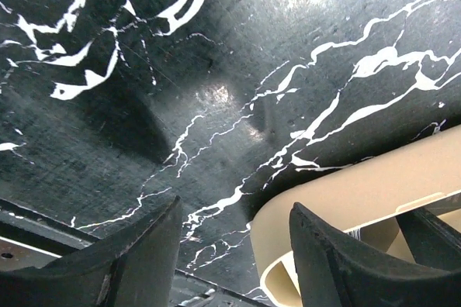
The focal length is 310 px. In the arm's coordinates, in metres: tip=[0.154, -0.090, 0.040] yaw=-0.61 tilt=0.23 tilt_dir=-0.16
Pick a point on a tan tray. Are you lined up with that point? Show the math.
Tan tray: at (448, 163)
Where the gripper would land: (225, 167)
Error right in the image: about 0.112 m
Error up in the image: about 0.010 m
Image right, in the arm's axes = (cos(yaw), sin(yaw)) = (cos(-0.61), sin(-0.61)) = (0.820, -0.573)
Image up, in the arm's axes = (-sin(yaw), cos(yaw)) = (0.573, 0.820)
Move = error right * image right + error up * image up = 0.112 * (0.820, -0.573) + 0.010 * (0.573, 0.820) = (0.098, -0.056) m
New position = tip + move = (0.154, -0.090) + (0.098, -0.056) = (0.252, -0.146) m
Distance to move = sqrt(0.098^2 + (-0.056)^2) = 0.113 m
Lined up (within 0.02 m)? 0.113 >= 0.02, so no
